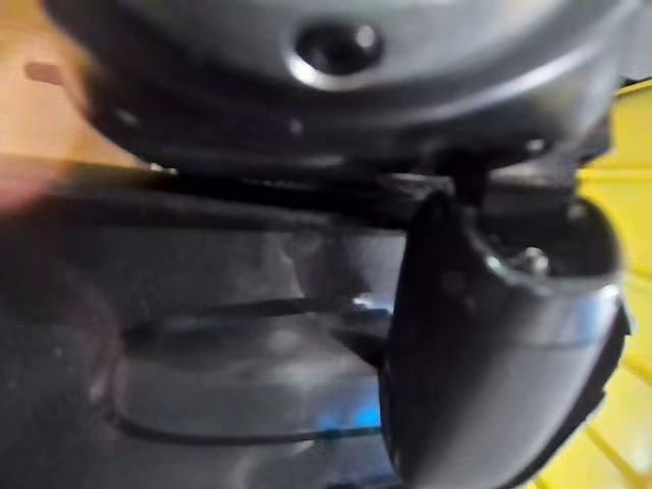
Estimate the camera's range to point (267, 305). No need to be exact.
3 inches

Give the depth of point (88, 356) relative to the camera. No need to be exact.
3 inches

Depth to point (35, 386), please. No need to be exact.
3 inches

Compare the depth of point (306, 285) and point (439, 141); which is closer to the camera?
Point (439, 141)

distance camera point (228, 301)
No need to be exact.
3 inches

